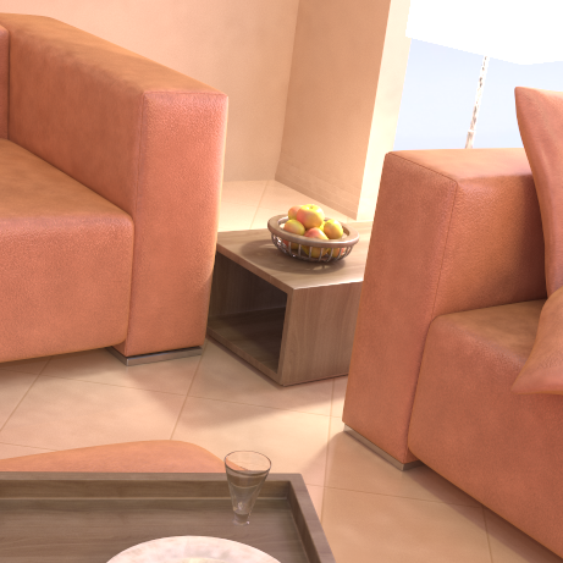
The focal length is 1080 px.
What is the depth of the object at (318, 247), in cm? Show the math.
Edges: (267, 228), (358, 239)
Actual span ≈ 23.5 cm
Span in the image = √((358 − 267)² + (239 − 228)²) = 92 px
Depth = focal length × actual span / span in the image = 1080 × 23.5 / 92 = 275.9 cm
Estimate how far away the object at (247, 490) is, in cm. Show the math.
Edges: (233, 451), (247, 524)
Actual span ≈ 9.7 cm
Span in the image = √((247 − 233)² + (524 − 451)²) = 74 px
Depth = focal length × actual span / span in the image = 1080 × 9.7 / 74 = 141.6 cm
